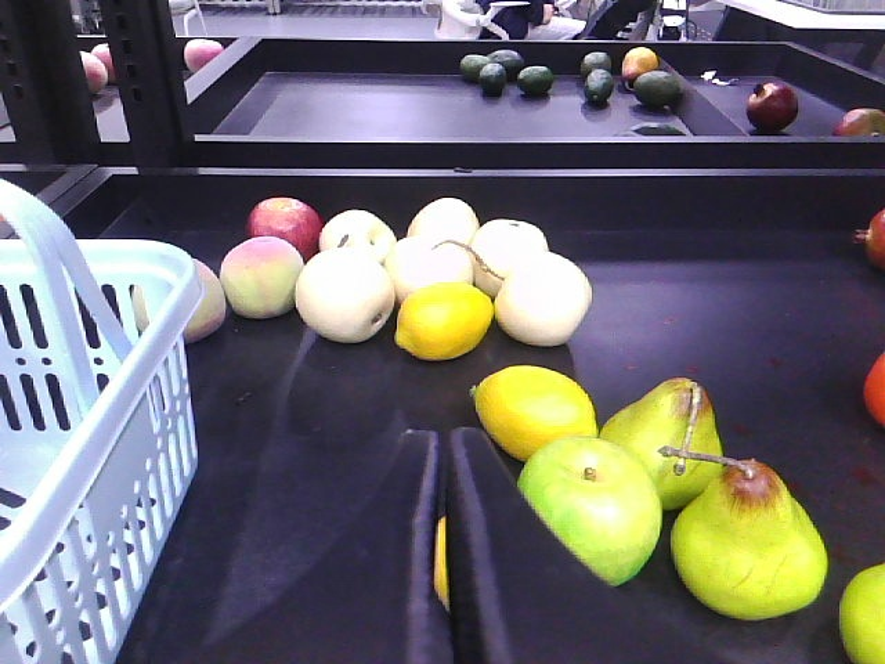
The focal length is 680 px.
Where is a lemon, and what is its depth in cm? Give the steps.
Pixel: (530, 407)
Edge pixels: (482, 425), (583, 390)
Size in pixels = √((583 - 482)² + (425 - 390)²) = 107 px
True size ≈ 7.3 cm
Depth = focal length × true size / size in pixels = 680 × 7.3 / 107 = 46.4 cm
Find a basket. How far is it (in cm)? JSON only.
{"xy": [97, 418], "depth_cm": 28.1}
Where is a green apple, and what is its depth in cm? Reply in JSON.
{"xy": [585, 484], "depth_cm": 37.3}
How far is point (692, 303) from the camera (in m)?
0.680
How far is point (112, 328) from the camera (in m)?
0.314
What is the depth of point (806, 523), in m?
0.365
